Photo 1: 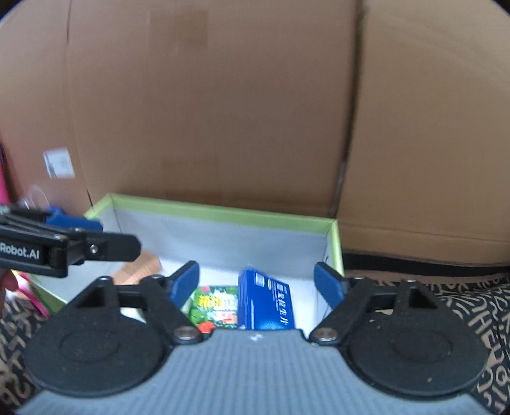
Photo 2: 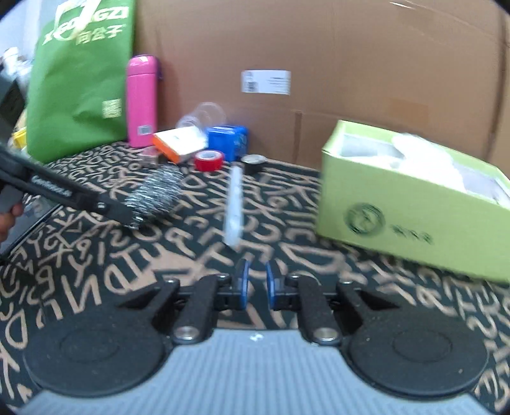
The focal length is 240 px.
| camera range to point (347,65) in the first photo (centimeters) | 18.5 |
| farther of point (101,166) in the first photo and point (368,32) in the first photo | point (101,166) in the first photo |
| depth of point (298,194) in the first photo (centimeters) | 26.2 |
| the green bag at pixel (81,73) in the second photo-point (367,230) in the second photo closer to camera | point (367,230) in the second photo |
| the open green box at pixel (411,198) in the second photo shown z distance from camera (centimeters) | 16.6 |
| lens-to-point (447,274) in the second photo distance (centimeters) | 17.9 |
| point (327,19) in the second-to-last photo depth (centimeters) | 16.2 |
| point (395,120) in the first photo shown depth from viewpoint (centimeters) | 20.6 |
